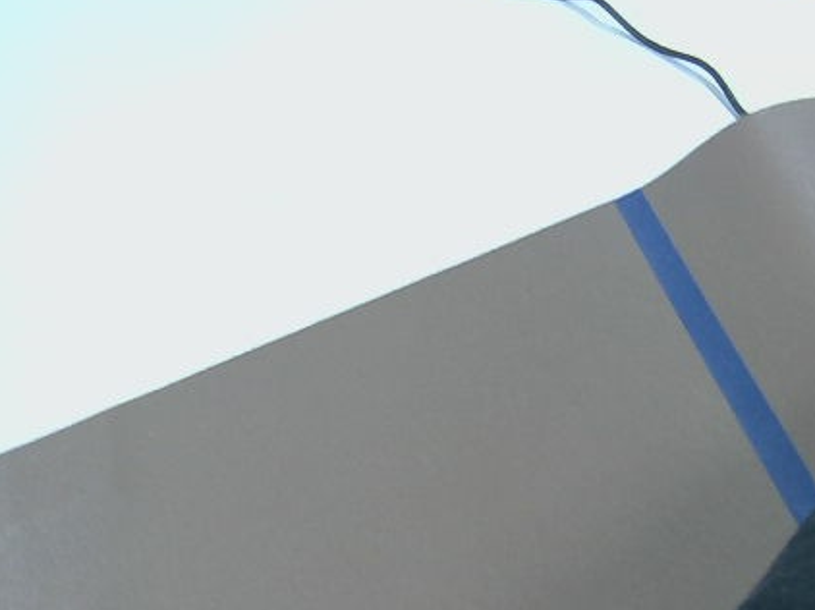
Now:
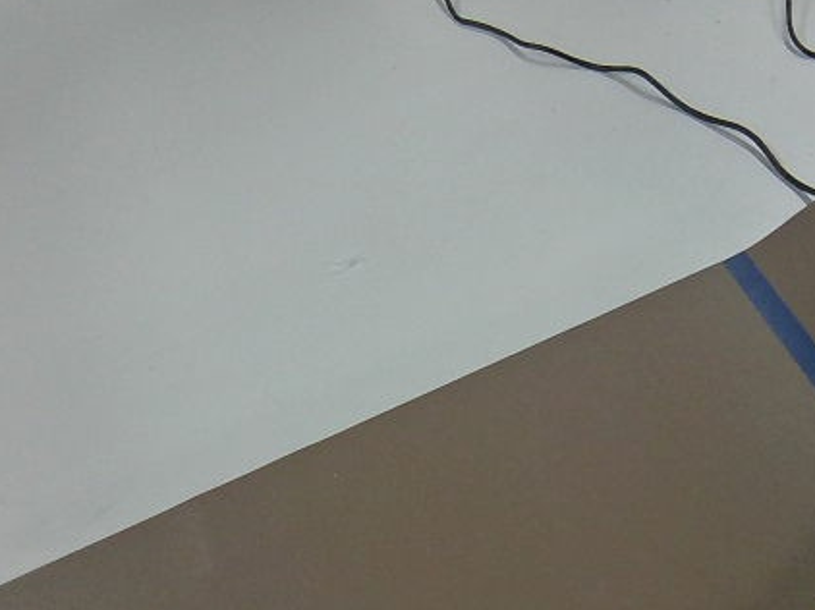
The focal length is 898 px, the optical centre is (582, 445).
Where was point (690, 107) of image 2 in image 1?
[645, 37]
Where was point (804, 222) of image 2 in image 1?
[712, 155]
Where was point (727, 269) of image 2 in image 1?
[618, 209]
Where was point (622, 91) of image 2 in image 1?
[574, 19]
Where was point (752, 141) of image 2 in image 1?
[709, 76]
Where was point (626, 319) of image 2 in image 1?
[498, 266]
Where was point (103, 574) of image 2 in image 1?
out of view
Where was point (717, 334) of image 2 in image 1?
[597, 286]
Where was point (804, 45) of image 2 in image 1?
out of view
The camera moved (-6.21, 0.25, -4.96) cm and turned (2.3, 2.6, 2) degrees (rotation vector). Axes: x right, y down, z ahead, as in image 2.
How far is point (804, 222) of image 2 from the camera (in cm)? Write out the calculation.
Match in image 1: (712, 155)
Lens distortion: small
Without the rotation = (712, 155) rotated by (-2.3, -2.6, -2) degrees = (660, 192)
Disparity in x = 660 − 804 = -144 px
Pixels from centre = 660 − 582 = 78 px
Depth = (focal length × move right − pixels from centre × move ahead) / disparity = (898 × (-6.21) − 78 × (-4.96)) / (-144) = (-5576.58 − (-386.88)) / (-144) = -5189.7 / (-144) = 36.0 cm
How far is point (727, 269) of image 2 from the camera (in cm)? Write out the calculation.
Match in image 1: (618, 209)
Lens distortion: small
Without the rotation = (618, 209) rotated by (-2.3, -2.6, -2) degrees = (570, 247)
Disparity in x = 570 − 727 = -157 px
Pixels from centre = 570 − 582 = -12 px
Depth = (focal length × move right − pixels from centre × move ahead) / disparity = (898 × (-6.21) − (-12) × (-4.96)) / (-157) = (-5576.58 − 59.52) / (-157) = -5636.1 / (-157) = 35.9 cm
